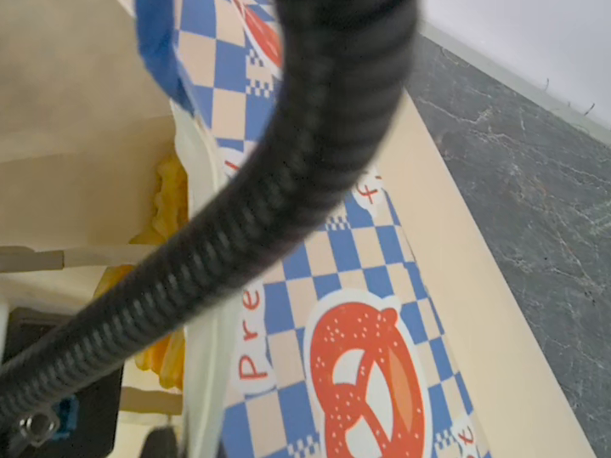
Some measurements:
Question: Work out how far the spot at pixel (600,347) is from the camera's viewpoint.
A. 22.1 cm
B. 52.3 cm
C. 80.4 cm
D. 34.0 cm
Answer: B

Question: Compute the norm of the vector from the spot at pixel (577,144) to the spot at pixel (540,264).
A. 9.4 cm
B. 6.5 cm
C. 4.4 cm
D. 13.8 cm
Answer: D

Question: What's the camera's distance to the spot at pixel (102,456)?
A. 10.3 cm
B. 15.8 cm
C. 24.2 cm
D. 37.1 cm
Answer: B

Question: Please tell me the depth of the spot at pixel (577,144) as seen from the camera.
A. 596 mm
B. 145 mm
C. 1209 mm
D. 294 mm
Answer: A

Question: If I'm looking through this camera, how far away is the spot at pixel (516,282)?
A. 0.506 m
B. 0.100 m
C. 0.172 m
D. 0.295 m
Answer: A

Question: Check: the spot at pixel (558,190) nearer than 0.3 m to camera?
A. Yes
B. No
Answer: B

